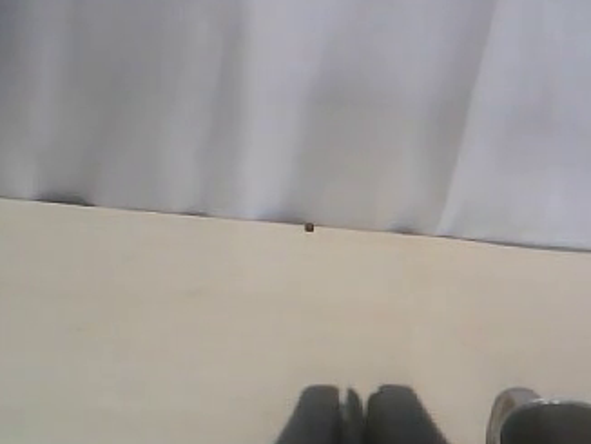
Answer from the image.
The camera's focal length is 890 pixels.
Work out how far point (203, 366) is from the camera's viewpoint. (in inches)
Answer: 20.4 in.
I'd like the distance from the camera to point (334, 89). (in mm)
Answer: 663 mm.
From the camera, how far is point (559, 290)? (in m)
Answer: 0.659 m.
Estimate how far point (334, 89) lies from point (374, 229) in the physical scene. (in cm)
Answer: 12.2 cm.
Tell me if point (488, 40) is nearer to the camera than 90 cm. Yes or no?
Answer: Yes.
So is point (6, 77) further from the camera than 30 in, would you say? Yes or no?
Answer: No.
